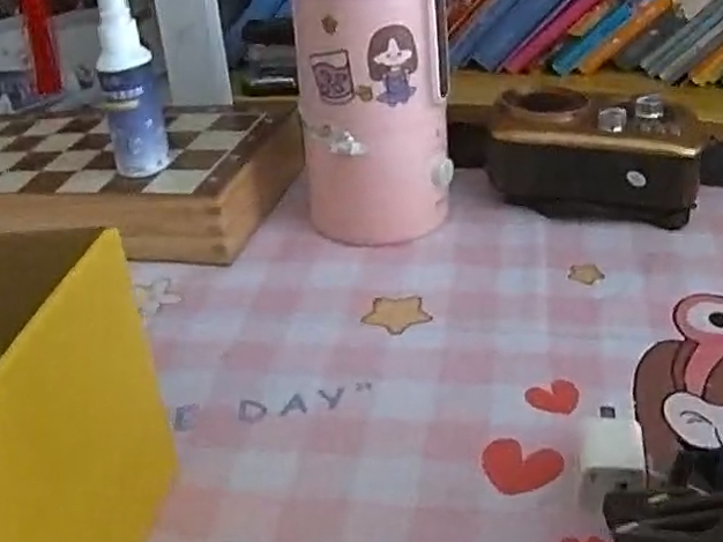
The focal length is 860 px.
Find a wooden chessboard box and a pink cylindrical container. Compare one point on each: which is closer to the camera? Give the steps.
Wooden chessboard box: at (89, 185), depth ≈ 49.3 cm
Pink cylindrical container: at (372, 90), depth ≈ 43.8 cm
Comparison: 43.8 < 49.3
Closer to the camera: pink cylindrical container
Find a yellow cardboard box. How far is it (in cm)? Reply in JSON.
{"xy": [20, 439], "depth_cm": 23.4}
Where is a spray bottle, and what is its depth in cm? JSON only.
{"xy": [126, 79], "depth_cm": 45.5}
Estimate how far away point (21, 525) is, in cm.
23.5
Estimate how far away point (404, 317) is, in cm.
43.5
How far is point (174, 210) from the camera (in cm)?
47.5
